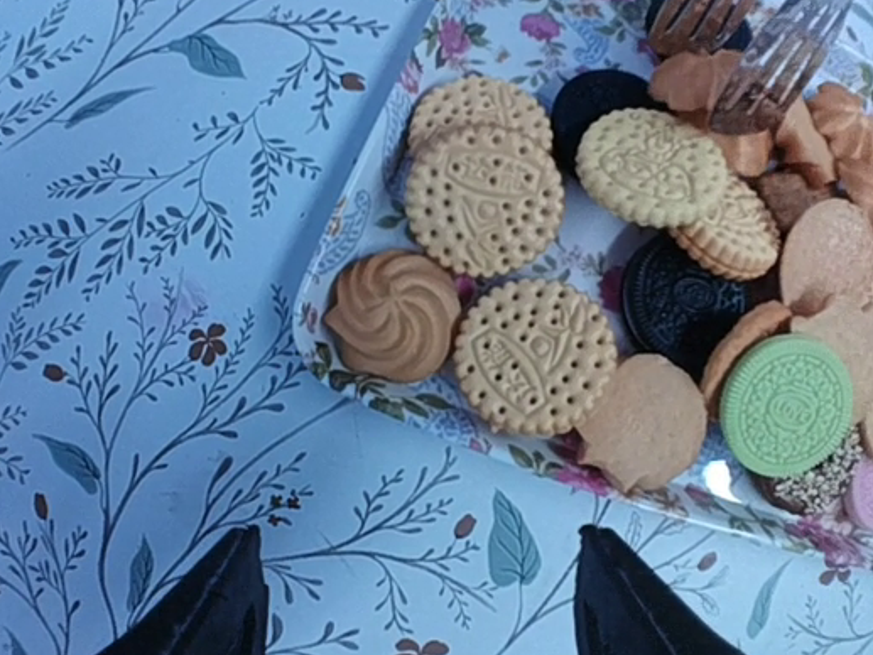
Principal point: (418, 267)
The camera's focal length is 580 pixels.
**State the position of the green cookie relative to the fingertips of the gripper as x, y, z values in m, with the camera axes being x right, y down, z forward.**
(0.109, -0.012, 0.051)

